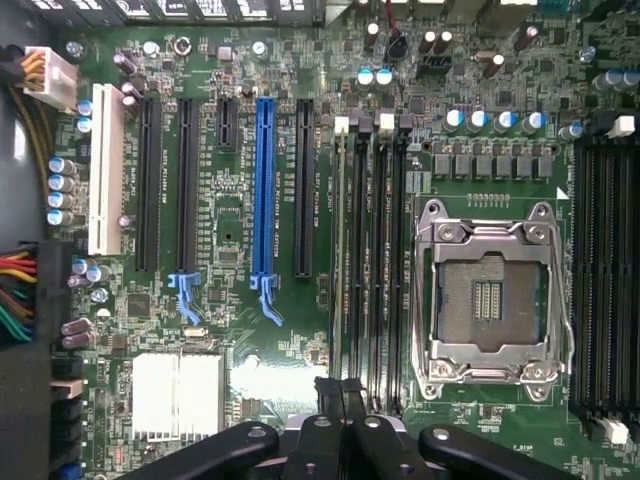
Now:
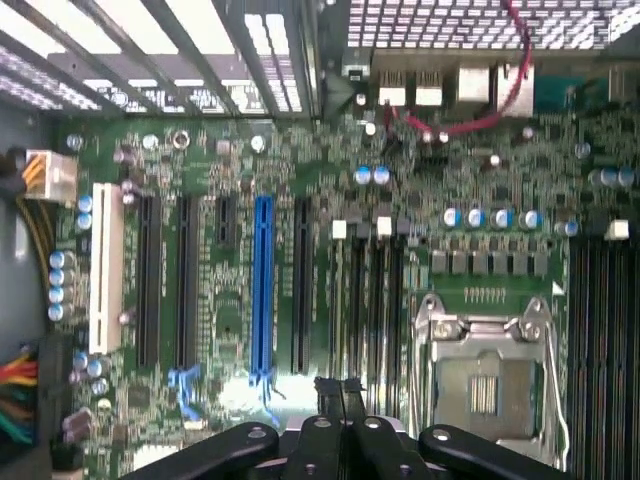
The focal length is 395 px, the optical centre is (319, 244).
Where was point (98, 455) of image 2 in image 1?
[97, 364]
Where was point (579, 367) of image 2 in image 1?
[584, 272]
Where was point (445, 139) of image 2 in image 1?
[448, 38]
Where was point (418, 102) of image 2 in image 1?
[420, 2]
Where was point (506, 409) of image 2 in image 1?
[510, 314]
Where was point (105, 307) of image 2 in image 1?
[105, 209]
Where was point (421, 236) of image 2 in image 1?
[424, 141]
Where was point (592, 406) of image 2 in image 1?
[597, 311]
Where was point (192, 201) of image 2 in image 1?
[193, 105]
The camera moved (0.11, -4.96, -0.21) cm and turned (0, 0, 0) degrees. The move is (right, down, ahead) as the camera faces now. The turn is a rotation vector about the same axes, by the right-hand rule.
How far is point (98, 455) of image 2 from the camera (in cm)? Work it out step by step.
Match in image 1: (97, 364)
Lens distortion: small
Corrected for the turn = (97, 364) rotated by (0, 0, 0) degrees = (97, 364)
Parallax in y = 364 - 455 = -91 px
Pixels from centre = 364 - 244 = 120 px
Depth = (focal length * move down - pixels from centre * move ahead) / parallax = (395 * (-4.96) - 120 * (-0.21)) / (-91) = (-1959.2 - (-25.2)) / (-91) = -1934 / (-91) = 21.3 cm
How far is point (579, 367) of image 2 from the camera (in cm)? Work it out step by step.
Match in image 1: (584, 272)
Lens distortion: small
Corrected for the turn = (584, 272) rotated by (0, 0, 0) degrees = (584, 272)
Parallax in y = 272 - 367 = -95 px
Pixels from centre = 272 - 244 = 28 px
Depth = (focal length * move down - pixels from centre * move ahead) / parallax = (395 * (-4.96) - 28 * (-0.21)) / (-95) = (-1959.2 - (-5.88)) / (-95) = -1953.32 / (-95) = 20.6 cm
